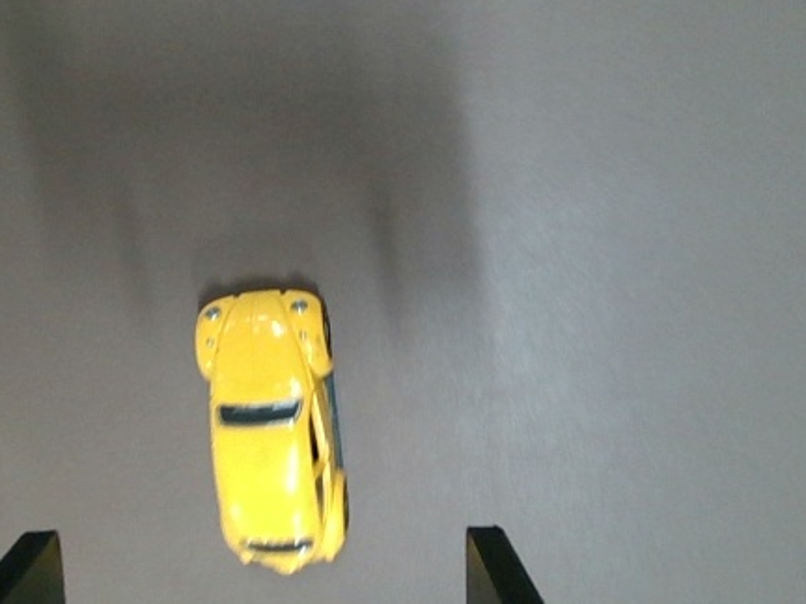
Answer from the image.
Prompt: on the wrist cam picture how far up or down is the yellow beetle car located at column 262, row 342 from where the fingers aim
(in centimeters) No need to be exact.
Response: 3 cm up

Prompt: If we only count the gripper's forward direction, how far is the yellow beetle car located at column 262, row 342 from the fingertips in centimeters? No need to be exact.
Response: roughly 8 cm

